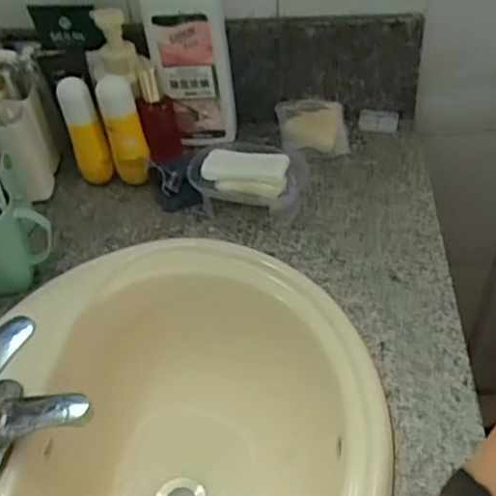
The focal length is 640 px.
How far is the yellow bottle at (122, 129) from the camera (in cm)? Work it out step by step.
Edge pixels: (108, 74), (139, 184)
Physical size ≈ 15.1 cm
Size in the image = √((139 - 108)² + (184 - 74)²) = 114 px
Depth = focal length · physical size / size in the image = 640 · 15.1 / 114 = 84.8 cm
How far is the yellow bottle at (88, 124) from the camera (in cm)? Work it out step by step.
Edge pixels: (68, 76), (101, 184)
Physical size ≈ 15.1 cm
Size in the image = √((101 - 68)² + (184 - 76)²) = 113 px
Depth = focal length · physical size / size in the image = 640 · 15.1 / 113 = 85.5 cm
